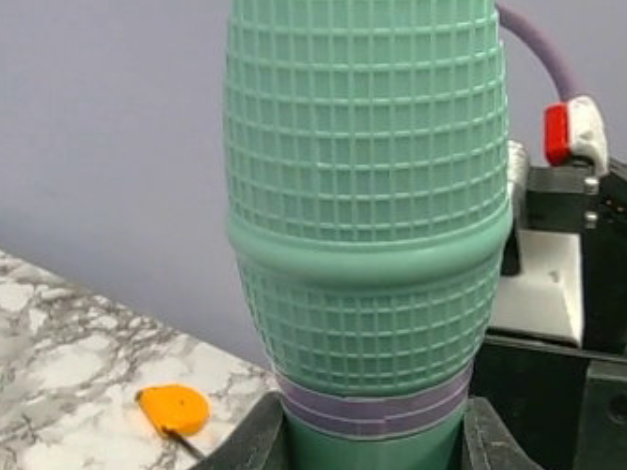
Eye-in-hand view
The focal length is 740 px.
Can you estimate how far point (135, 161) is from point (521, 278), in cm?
70.0 centimetres.
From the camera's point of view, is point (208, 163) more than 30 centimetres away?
Yes.
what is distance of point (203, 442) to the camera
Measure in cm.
71.4 centimetres.
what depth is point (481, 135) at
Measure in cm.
10.2 centimetres.
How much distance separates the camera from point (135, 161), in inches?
33.8 inches.
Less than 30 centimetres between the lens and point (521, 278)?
Yes.
